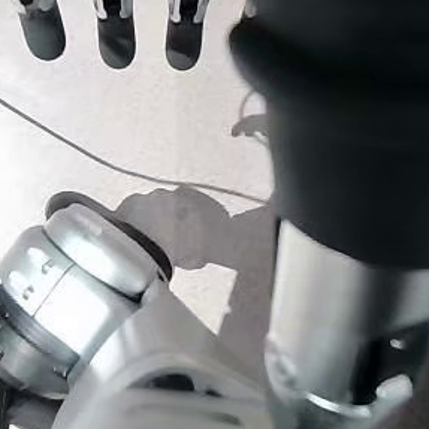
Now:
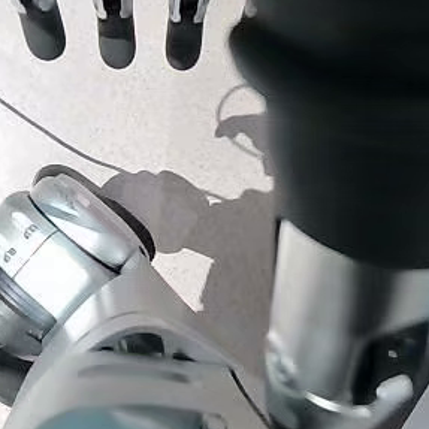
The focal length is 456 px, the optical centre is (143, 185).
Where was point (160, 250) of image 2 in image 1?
[180, 267]
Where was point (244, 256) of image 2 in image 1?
[263, 269]
